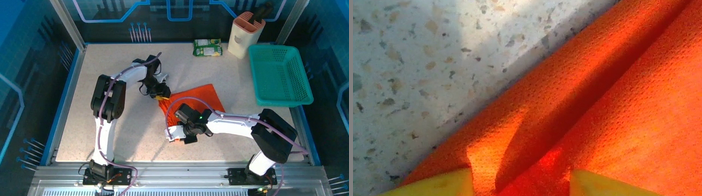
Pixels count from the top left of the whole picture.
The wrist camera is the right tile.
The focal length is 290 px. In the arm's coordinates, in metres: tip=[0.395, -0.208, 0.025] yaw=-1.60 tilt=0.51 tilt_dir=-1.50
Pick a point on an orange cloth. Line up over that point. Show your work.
Orange cloth: pixel (636, 71)
Spot straight below the gripper: (513, 175)
Error right in the image ~ 0.045 m
Error up in the image ~ 0.030 m
Image right, in the arm's axes = (cos(yaw), sin(yaw)) = (cos(-1.60), sin(-1.60)) = (-0.029, -1.000)
Image up, in the arm's axes = (-sin(yaw), cos(yaw)) = (1.000, -0.029)
Move = error right * image right + error up * image up = 0.045 * (-0.029, -1.000) + 0.030 * (1.000, -0.029) = (0.029, -0.046) m
Target = tip + move = (0.395, -0.208) + (0.029, -0.046) = (0.424, -0.254) m
Length of the move = sqrt(0.029**2 + (-0.046)**2) = 0.054 m
Lined up already (within 0.02 m)? 0.054 >= 0.02, so no
